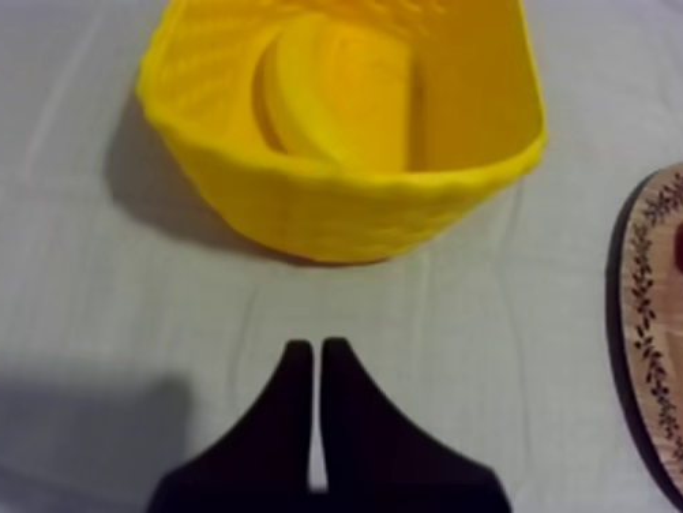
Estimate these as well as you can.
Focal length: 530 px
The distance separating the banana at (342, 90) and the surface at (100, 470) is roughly 29.2 centimeters.
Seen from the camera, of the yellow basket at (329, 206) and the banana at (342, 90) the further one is the banana.
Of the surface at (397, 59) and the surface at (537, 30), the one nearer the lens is the surface at (397, 59).
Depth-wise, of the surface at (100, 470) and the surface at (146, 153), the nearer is the surface at (100, 470).
